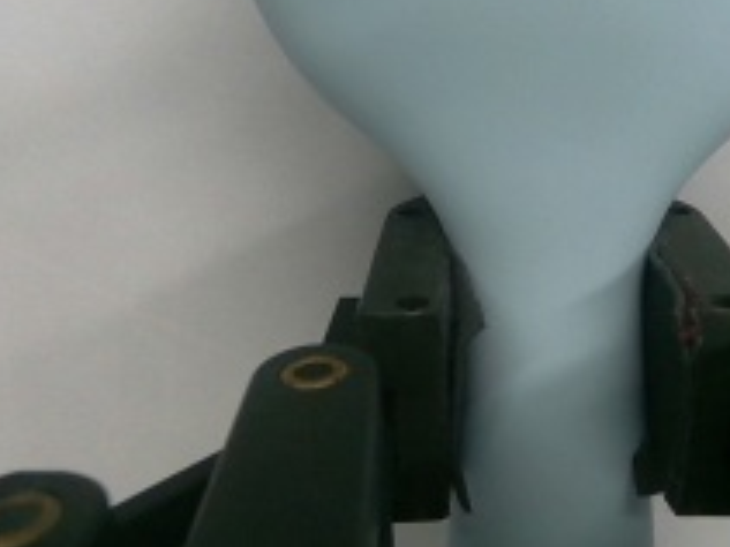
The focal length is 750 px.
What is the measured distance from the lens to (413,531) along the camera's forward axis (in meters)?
0.110

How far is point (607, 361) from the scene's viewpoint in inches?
3.14

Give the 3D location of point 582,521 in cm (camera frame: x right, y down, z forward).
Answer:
(2.3, 2.7, 7.7)

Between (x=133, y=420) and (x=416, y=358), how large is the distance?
69 millimetres

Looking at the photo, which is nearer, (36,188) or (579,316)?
(579,316)

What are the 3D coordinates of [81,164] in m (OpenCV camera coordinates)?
(-0.045, -0.017, 0.131)

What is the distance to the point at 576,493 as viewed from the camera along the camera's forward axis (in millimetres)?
78

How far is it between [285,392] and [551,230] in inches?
1.23

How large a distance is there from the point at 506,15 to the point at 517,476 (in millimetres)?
47

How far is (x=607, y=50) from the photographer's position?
0.230 ft

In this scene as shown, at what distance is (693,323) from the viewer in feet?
0.220

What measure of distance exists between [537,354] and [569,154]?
0.022 m

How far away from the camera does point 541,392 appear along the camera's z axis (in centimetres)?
8.0

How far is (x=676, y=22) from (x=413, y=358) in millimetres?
41

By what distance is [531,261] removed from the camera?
78 millimetres

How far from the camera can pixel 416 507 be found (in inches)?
3.06

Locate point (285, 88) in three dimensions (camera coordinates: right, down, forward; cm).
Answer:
(-1.2, -3.0, 12.9)

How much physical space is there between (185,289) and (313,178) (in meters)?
0.027

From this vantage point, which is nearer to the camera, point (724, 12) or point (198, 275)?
point (724, 12)

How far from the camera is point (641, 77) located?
7.1 cm
